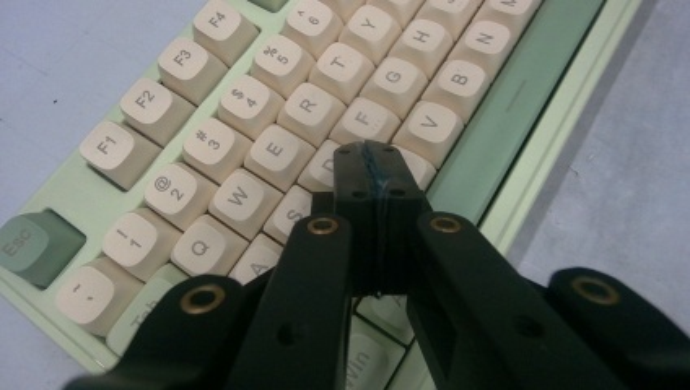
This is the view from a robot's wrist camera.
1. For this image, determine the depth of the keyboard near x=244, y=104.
That's 116 mm.
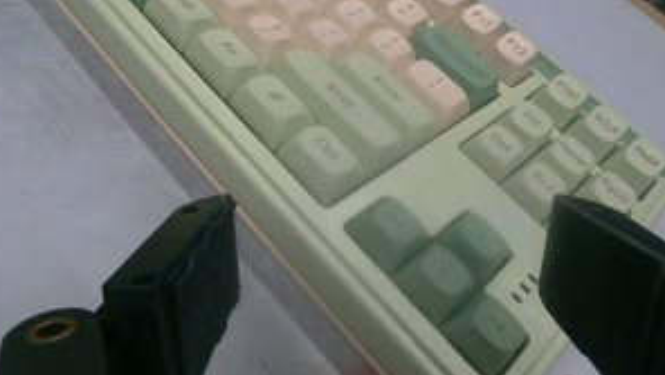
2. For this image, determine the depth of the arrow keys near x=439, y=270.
That's 129 mm.
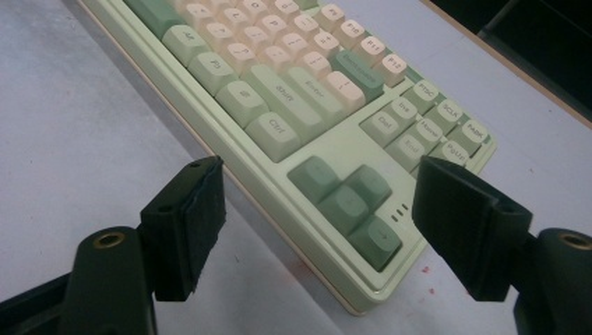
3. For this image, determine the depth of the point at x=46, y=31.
That's 166 mm.
